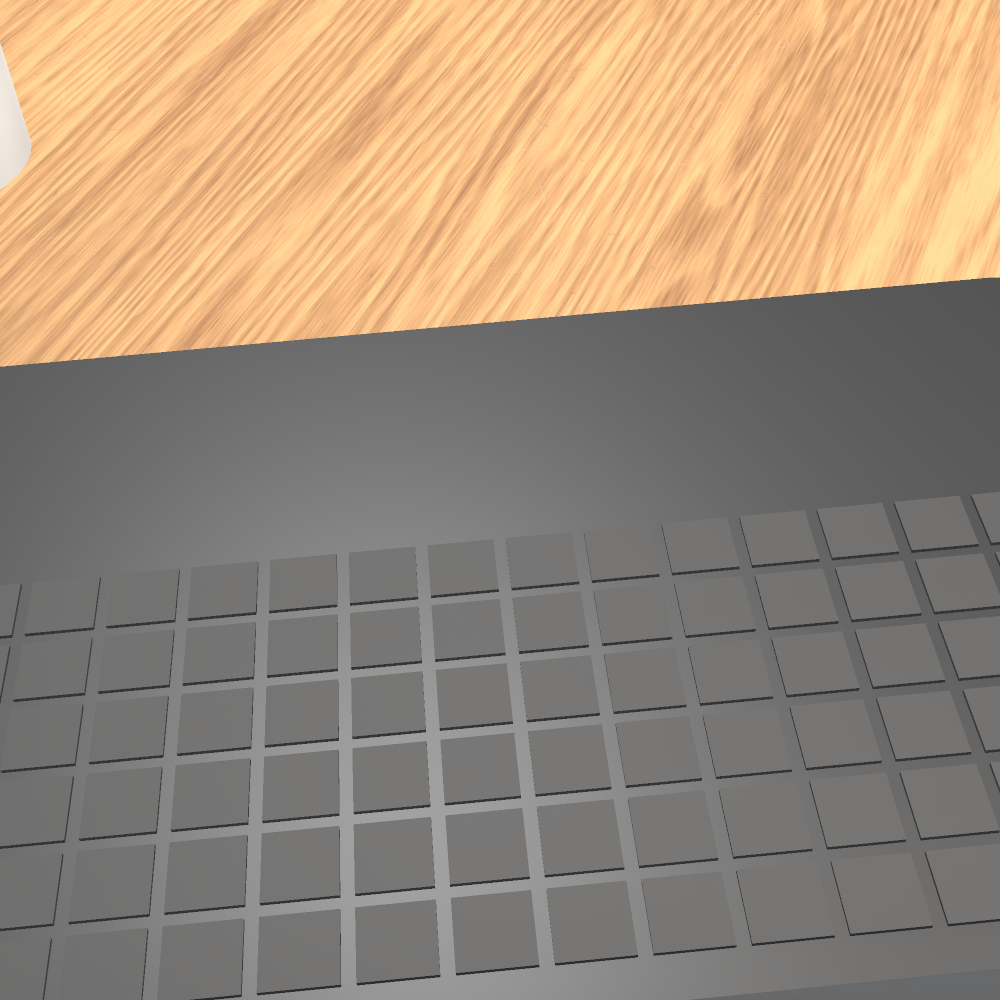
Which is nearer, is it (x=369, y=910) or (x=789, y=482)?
(x=369, y=910)

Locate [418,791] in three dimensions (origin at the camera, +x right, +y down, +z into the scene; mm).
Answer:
(-17, 61, 317)

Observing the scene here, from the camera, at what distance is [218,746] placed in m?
0.33

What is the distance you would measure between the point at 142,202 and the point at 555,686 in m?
0.25

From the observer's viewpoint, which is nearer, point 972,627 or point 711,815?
point 711,815

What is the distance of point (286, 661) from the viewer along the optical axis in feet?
1.12

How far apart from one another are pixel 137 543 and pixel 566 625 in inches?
4.29

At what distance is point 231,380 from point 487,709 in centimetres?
13.4

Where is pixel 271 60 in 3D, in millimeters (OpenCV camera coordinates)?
(-84, -161, 554)

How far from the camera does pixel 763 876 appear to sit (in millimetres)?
299

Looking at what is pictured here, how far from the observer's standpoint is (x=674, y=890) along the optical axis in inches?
11.73

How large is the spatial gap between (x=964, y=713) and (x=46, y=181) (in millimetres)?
346

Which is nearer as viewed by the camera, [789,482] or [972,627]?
[972,627]

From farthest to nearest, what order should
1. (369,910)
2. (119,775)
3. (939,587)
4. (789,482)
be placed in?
(789,482) → (939,587) → (119,775) → (369,910)

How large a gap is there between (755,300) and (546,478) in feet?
0.30

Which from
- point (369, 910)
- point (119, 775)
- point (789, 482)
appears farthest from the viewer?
point (789, 482)

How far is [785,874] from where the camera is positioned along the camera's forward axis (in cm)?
29.9

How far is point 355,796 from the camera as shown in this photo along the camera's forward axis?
1.039ft

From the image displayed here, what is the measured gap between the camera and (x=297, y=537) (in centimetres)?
37.1

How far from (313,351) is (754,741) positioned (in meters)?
0.17

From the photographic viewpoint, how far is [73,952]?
0.968 feet

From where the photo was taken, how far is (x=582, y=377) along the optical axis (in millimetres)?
406

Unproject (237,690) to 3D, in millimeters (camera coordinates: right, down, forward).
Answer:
(-59, 43, 338)
